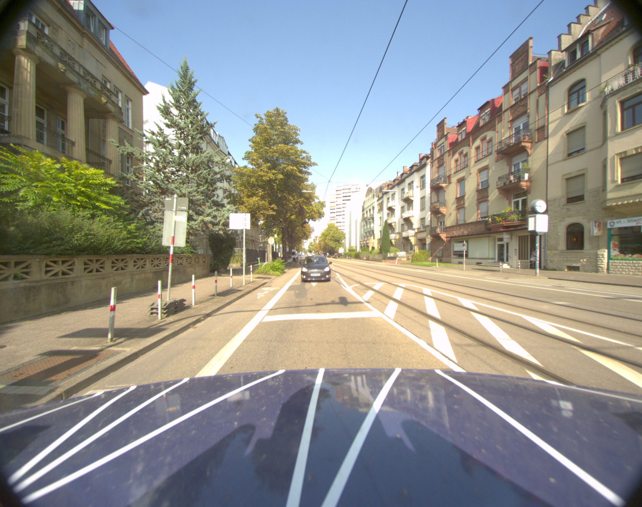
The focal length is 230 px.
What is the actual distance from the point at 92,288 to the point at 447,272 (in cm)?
2264

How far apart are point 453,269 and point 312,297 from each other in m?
18.5

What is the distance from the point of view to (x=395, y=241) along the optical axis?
1854 inches

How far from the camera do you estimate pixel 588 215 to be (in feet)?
51.5

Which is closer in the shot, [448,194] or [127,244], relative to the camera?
[127,244]

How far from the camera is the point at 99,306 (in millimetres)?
6647

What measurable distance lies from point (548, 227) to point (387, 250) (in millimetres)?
24833

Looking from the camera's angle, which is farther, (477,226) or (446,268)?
(477,226)

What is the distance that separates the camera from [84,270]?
21.5ft

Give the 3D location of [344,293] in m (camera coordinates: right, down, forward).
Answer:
(0.91, 1.55, 9.20)

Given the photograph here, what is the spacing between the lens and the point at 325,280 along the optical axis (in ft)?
43.6

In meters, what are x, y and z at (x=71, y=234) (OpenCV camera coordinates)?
(-6.35, -0.54, 5.71)

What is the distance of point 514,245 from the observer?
21253mm

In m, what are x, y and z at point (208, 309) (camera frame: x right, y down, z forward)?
(-3.40, 1.61, 6.76)

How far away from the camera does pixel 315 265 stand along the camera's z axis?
12.7 m

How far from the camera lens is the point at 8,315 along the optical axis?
462 cm

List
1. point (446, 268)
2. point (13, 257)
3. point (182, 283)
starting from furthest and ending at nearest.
point (446, 268), point (182, 283), point (13, 257)

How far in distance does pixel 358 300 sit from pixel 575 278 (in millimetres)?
15441

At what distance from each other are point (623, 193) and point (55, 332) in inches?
996

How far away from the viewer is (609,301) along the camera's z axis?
314 inches

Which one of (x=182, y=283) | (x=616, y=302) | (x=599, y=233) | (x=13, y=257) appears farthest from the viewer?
(x=599, y=233)

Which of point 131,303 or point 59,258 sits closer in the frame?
point 59,258

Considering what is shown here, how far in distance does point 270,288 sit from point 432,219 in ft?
101
